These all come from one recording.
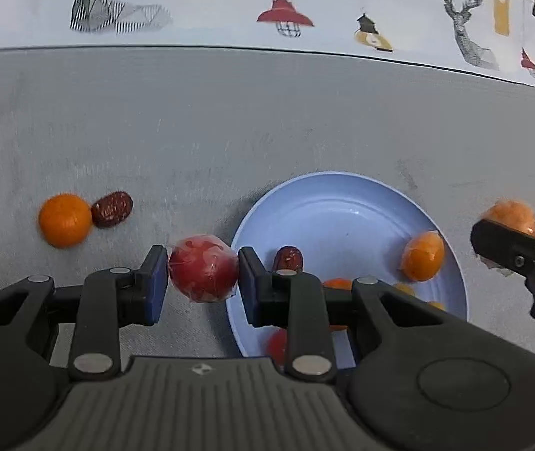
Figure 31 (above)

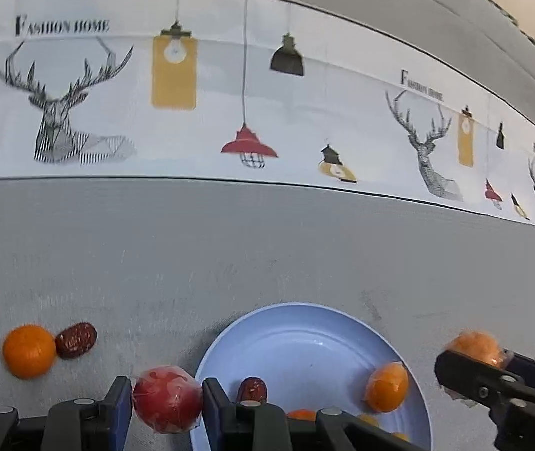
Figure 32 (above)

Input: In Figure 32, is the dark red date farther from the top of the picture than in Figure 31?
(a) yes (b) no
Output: a
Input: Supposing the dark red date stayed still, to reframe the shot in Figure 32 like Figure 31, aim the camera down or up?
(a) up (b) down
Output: b
